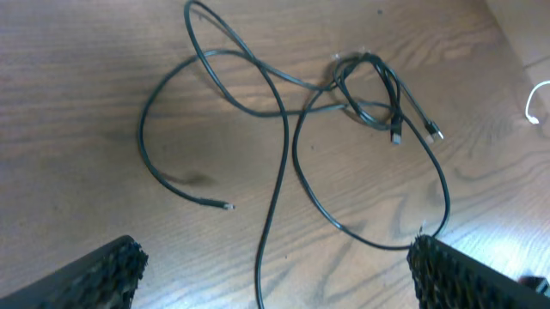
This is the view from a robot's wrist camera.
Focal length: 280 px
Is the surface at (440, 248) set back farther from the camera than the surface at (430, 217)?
No

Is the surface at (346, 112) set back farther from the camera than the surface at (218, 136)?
Yes

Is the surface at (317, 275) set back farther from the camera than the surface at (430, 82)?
No

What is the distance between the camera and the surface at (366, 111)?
~15.9 in

